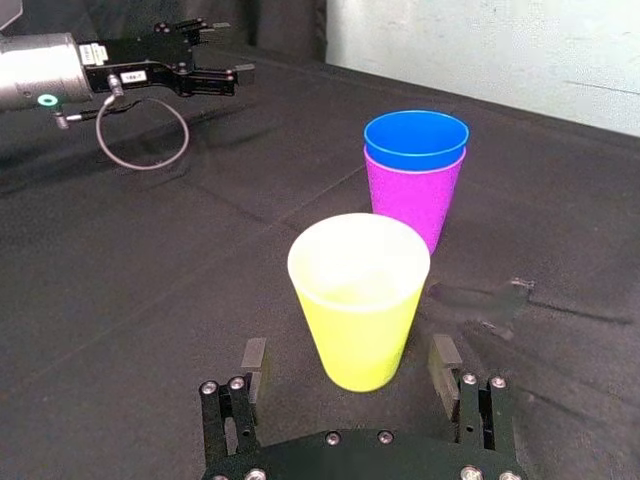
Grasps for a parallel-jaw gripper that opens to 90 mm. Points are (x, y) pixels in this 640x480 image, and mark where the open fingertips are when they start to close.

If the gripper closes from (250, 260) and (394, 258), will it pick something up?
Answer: No

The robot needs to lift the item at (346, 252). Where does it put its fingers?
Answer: [[273, 299], [446, 297]]

